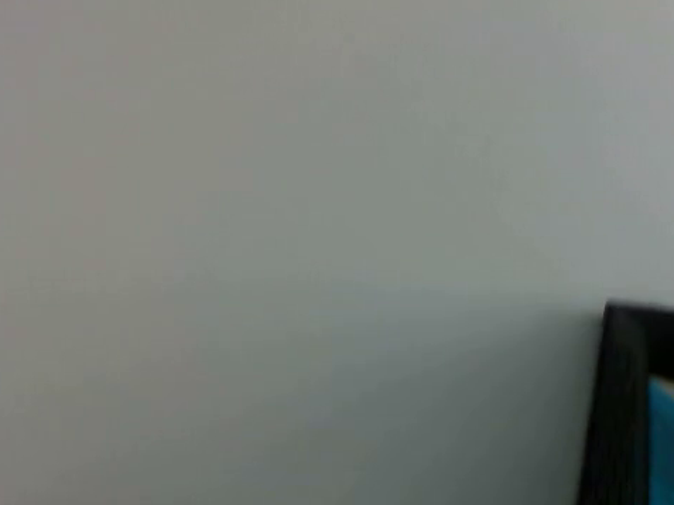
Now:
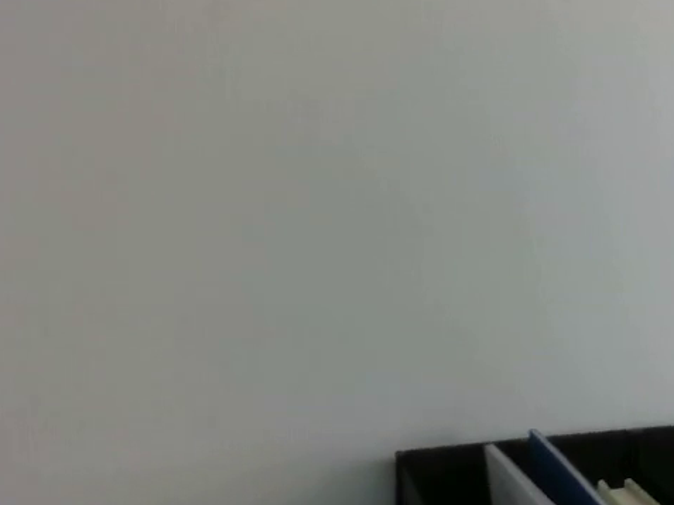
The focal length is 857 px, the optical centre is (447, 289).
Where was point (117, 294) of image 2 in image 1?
[382, 127]
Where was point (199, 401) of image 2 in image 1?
[435, 231]
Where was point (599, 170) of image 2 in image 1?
out of view
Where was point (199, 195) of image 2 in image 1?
[460, 53]
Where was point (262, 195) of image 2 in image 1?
[511, 60]
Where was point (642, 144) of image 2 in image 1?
out of view
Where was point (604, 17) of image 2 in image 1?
out of view
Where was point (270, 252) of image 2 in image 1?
[512, 111]
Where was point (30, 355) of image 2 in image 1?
[307, 166]
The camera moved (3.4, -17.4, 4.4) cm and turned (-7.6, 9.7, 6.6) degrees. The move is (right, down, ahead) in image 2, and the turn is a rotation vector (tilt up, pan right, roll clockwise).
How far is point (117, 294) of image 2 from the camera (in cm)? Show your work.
Match in image 1: (382, 127)
Lens distortion: small
Without the rotation = (382, 127) rotated by (7.6, -9.7, -6.6) degrees = (201, 17)
Shift in y = 17 - 294 = -277 px
Pixels from centre = 17 - 289 = -272 px
Depth = (focal length × move down - pixels from centre × move ahead) / shift = (857 × (-17.4) - (-272) × 4.4) / (-277) = (-14911.8 - (-1196.8)) / (-277) = -13715 / (-277) = 49.5 cm
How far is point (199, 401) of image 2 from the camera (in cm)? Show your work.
Match in image 1: (435, 231)
Lens distortion: small
Without the rotation = (435, 231) rotated by (7.6, -9.7, -6.6) degrees = (273, 123)
Shift in y = 123 - 401 = -278 px
Pixels from centre = 123 - 289 = -166 px
Depth = (focal length × move down - pixels from centre × move ahead) / shift = (857 × (-17.4) - (-166) × 4.4) / (-278) = (-14911.8 - (-730.4)) / (-278) = -14181.4 / (-278) = 51.0 cm
